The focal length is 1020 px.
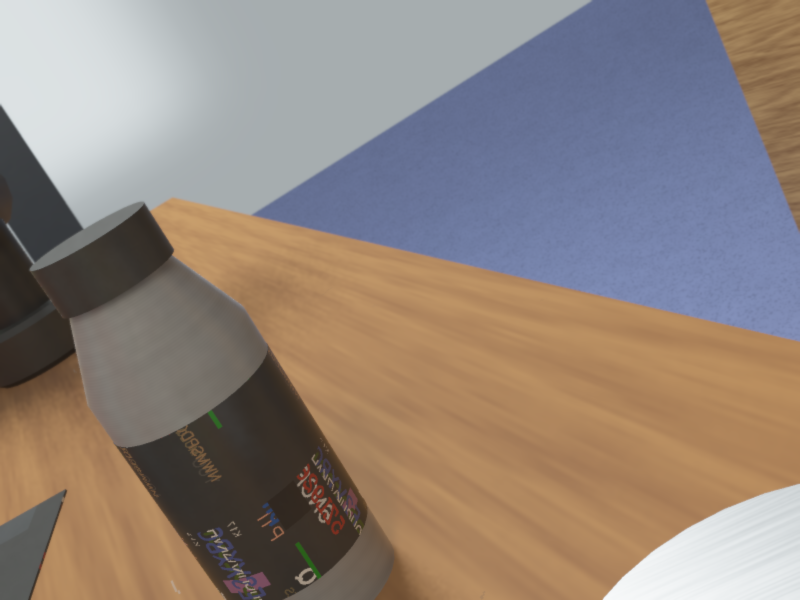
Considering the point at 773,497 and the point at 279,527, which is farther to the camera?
the point at 279,527

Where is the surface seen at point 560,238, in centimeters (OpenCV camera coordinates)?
(40.1, -15.4, 254.3)

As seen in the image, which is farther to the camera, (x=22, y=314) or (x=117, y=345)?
(x=22, y=314)

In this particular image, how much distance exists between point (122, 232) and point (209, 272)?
1.486 ft

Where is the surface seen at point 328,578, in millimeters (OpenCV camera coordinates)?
(-17, 67, 246)

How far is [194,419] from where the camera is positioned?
0.750 ft

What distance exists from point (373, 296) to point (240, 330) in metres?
0.23

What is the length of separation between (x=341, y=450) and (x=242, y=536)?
0.331ft

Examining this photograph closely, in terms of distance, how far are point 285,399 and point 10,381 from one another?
0.47 m

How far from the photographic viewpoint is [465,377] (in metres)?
0.34

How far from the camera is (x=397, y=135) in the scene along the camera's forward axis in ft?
15.62

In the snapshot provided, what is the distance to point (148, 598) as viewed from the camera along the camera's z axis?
31.3 cm

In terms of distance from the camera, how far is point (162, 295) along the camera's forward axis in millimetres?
229

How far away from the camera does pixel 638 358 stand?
0.965ft

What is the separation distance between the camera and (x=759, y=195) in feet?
7.16

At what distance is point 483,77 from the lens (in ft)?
16.32

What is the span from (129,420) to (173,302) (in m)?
0.03

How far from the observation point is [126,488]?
0.40m

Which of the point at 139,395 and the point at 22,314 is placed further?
the point at 22,314

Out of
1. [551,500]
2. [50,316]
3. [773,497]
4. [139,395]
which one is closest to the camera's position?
[773,497]

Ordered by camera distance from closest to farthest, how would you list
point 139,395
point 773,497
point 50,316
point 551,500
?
point 773,497 → point 139,395 → point 551,500 → point 50,316

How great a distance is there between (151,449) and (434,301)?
201mm

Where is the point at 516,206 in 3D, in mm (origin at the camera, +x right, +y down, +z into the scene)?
(337, -270, 2942)
